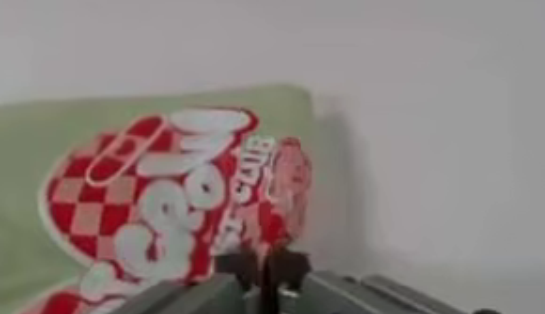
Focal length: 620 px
Check whether the distance from the camera to point column 19, row 266 is below 60 centimetres.
yes
Check whether the distance from the camera to point column 489, row 66 is below 50 centimetres.
yes
Check whether the distance from the camera to point column 530, row 36 is below 20 centimetres.
no
Check whether the distance from the camera to point column 538, row 279 is below 10 centimetres.
no
Check whether the distance from the camera to point column 489, row 290 is below 46 centimetres.
yes
Check whether the distance from the camera to point column 346, row 27 is below 80 centimetres.
yes
Can you tell how far point column 83, row 32 is from the camera, in centimetres? No need to be exact. Spell it out.
forty-four centimetres
How far do you reckon point column 83, row 32 is from point column 538, row 279, in centimetres? No need to be exact. Spell it out.
thirty-five centimetres
